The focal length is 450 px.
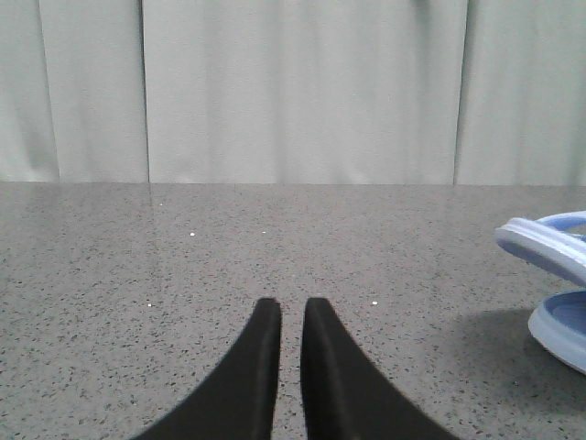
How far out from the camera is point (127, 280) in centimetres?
35.8

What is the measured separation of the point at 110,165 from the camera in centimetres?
61.4

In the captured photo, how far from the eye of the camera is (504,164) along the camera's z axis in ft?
2.143

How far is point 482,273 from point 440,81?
12.91 inches

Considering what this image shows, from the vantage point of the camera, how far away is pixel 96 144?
1.981 feet

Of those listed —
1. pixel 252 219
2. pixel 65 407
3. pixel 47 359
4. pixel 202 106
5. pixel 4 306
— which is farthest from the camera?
pixel 202 106

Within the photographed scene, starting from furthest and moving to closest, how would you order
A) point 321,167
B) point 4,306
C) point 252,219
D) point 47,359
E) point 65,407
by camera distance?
point 321,167 → point 252,219 → point 4,306 → point 47,359 → point 65,407

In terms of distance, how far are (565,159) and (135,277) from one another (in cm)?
61.6

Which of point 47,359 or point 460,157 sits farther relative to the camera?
point 460,157

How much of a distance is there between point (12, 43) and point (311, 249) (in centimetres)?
45.7

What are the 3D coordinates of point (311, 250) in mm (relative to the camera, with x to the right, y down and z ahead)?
(17, 45, 416)

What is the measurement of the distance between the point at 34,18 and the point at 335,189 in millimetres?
425

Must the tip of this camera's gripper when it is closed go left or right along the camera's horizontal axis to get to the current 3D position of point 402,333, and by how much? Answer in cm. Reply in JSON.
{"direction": "right", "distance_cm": 7.1}

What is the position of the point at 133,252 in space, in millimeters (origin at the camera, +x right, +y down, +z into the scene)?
(-145, 46, 410)

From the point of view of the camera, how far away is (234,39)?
572 mm

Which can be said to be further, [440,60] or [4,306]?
[440,60]

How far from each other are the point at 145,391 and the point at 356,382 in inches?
7.87

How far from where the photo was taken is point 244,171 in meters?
0.631

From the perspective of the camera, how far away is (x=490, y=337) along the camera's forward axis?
0.950ft

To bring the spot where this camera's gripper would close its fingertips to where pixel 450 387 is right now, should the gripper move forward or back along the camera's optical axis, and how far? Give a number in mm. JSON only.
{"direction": "forward", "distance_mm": 130}

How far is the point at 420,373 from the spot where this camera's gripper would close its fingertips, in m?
0.170

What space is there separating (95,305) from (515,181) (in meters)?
0.579

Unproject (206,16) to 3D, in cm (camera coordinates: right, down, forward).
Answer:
(-10.7, -22.7, 55.5)

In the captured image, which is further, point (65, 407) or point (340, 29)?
point (340, 29)

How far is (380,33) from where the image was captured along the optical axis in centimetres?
58.9

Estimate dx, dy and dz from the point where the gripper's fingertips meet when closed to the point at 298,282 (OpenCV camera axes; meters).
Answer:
(0.004, 0.031, 0.240)

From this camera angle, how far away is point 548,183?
655 millimetres
